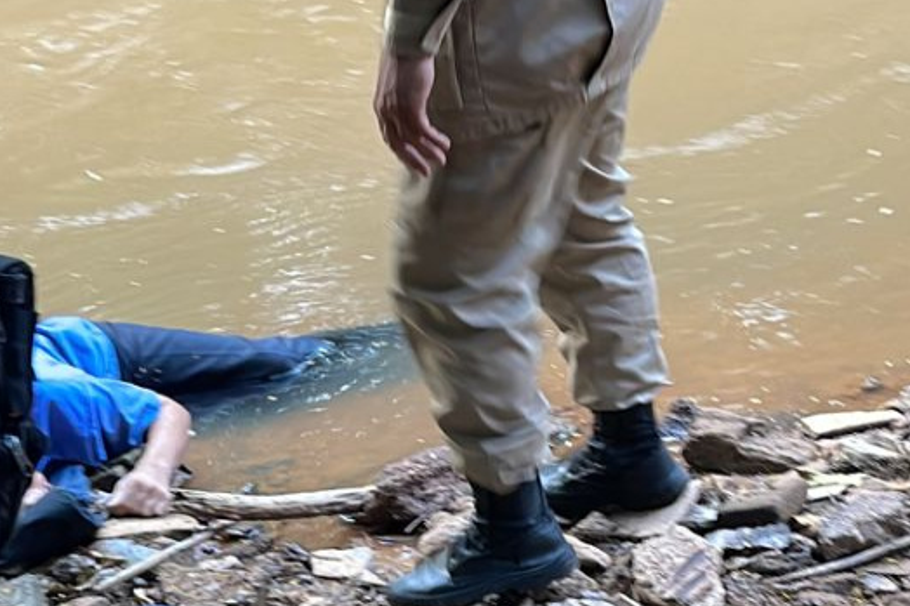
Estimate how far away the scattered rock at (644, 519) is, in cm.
315.0
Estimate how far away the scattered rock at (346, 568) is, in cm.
331.2
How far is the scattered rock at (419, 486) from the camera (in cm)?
362.3
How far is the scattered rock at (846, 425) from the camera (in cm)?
383.4
